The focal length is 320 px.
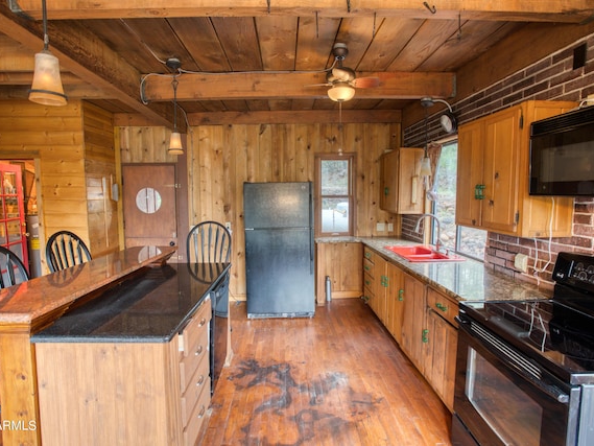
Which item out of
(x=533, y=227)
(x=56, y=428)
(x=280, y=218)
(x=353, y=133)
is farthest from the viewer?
(x=353, y=133)

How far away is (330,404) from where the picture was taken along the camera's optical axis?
2179 millimetres

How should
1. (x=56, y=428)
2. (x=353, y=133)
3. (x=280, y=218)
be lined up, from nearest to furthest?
(x=56, y=428) < (x=280, y=218) < (x=353, y=133)

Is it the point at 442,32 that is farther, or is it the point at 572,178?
the point at 442,32

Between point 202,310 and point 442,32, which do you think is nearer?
point 202,310

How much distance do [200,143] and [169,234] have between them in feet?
4.19

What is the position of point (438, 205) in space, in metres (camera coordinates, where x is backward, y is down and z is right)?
(-3.36, -0.19, 1.48)

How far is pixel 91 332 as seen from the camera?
1314mm

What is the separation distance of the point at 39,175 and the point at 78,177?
0.40 metres

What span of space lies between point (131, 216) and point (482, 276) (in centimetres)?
404

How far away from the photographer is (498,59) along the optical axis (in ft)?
7.52

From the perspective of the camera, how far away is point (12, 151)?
131 inches

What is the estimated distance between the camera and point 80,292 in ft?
4.87

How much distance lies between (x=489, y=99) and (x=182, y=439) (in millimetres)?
2900

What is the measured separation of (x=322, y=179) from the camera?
4303 mm

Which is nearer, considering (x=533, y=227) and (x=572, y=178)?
(x=572, y=178)

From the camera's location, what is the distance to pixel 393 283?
9.60ft

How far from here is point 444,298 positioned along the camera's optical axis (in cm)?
199

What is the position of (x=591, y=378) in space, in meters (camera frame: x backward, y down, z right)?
(-1.03, 0.50, 0.94)

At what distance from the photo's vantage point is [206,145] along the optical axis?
165 inches

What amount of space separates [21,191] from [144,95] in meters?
3.19

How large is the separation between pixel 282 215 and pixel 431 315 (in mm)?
1911

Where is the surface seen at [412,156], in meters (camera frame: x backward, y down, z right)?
(-3.56, -0.74, 1.28)
